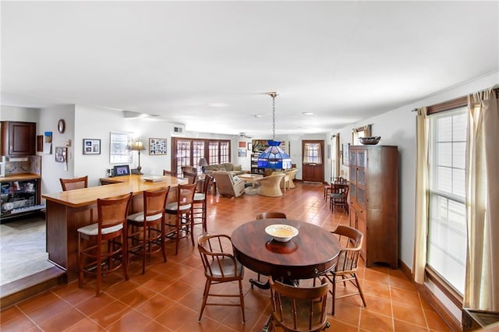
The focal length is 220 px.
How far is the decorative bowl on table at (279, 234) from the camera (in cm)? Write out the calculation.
Endpoints: (264, 230), (298, 233)
Actual span ≈ 36.5 cm
Span in the image = √((298 - 264)² + (233 - 230)²) = 34 px
Distance from the camera = focal length · actual span / span in the image = 220 · 36.5 / 34 = 236.2 cm
